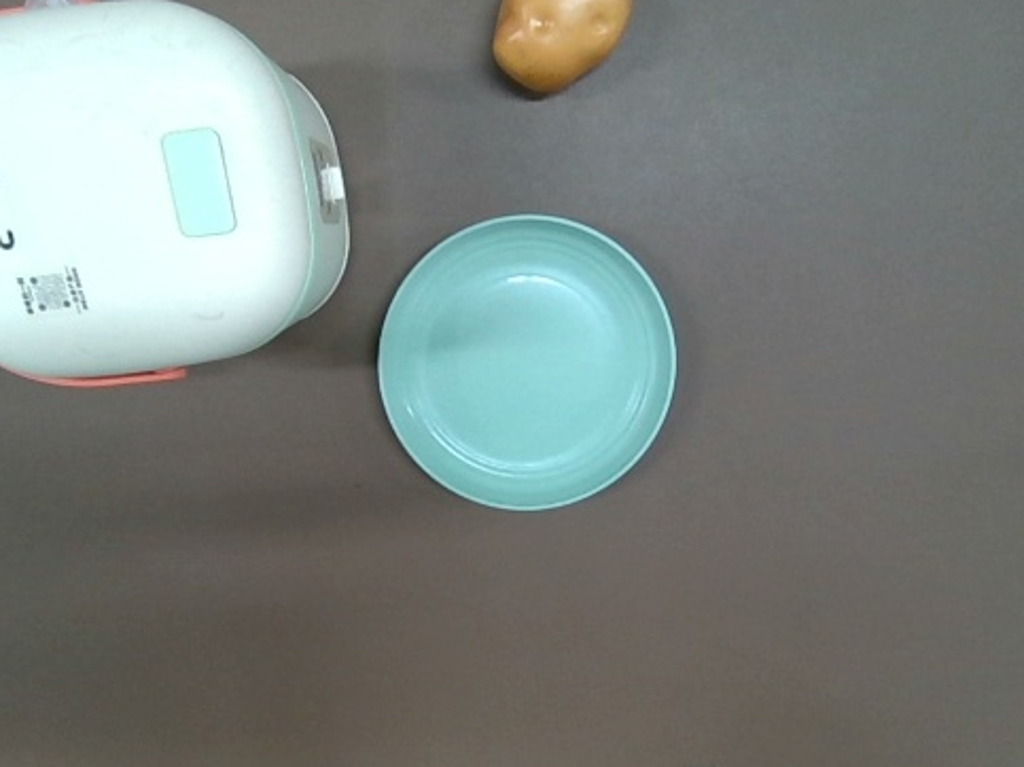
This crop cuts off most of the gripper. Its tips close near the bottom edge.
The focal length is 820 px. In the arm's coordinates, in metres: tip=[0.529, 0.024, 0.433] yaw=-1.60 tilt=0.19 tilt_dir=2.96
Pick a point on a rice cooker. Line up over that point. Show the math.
Rice cooker: pixel (115, 179)
Where the gripper would land: (503, 368)
Offset right in the image ≈ -0.165 m
Offset up in the image ≈ 0.119 m
Image right, in the arm's axes = (cos(yaw), sin(yaw)) = (cos(-1.60), sin(-1.60)) = (-0.029, -1.000)
Image up, in the arm's axes = (-sin(yaw), cos(yaw)) = (1.000, -0.029)
Move = offset right × image right + offset up × image up = -0.165 × (-0.029, -1.000) + 0.119 × (1.000, -0.029) = (0.124, 0.162) m
Goal = tip + move = (0.529, 0.024) + (0.124, 0.162) = (0.653, 0.186) m
Distance to move = √(0.124² + 0.162²) = 0.204 m
Lined up before moving (within 0.02 m)? 0.204 ≥ 0.02, so no
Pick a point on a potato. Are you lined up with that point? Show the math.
Potato: pixel (562, 20)
Where the gripper would land: (503, 368)
Offset right in the image ≈ 0.038 m
Offset up in the image ≈ 0.204 m
Image right, in the arm's axes = (cos(yaw), sin(yaw)) = (cos(-1.60), sin(-1.60)) = (-0.029, -1.000)
Image up, in the arm's axes = (-sin(yaw), cos(yaw)) = (1.000, -0.029)
Move = offset right × image right + offset up × image up = 0.038 × (-0.029, -1.000) + 0.204 × (1.000, -0.029) = (0.203, -0.044) m
Goal = tip + move = (0.529, 0.024) + (0.203, -0.044) = (0.732, -0.020) m
Distance to move = √(0.203² + (-0.044)²) = 0.208 m
Lined up (within 0.02 m)? 0.208 ≥ 0.02, so no
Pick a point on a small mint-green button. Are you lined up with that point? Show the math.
Small mint-green button: pixel (196, 162)
Where the gripper would land: (503, 368)
Offset right in the image ≈ -0.129 m
Offset up in the image ≈ 0.125 m
Image right, in the arm's axes = (cos(yaw), sin(yaw)) = (cos(-1.60), sin(-1.60)) = (-0.029, -1.000)
Image up, in the arm's axes = (-sin(yaw), cos(yaw)) = (1.000, -0.029)
Move = offset right × image right + offset up × image up = -0.129 × (-0.029, -1.000) + 0.125 × (1.000, -0.029) = (0.129, 0.125) m
Goal = tip + move = (0.529, 0.024) + (0.129, 0.125) = (0.658, 0.149) m
Distance to move = √(0.129² + 0.125²) = 0.180 m
Lined up (within 0.02 m)? 0.180 ≥ 0.02, so no
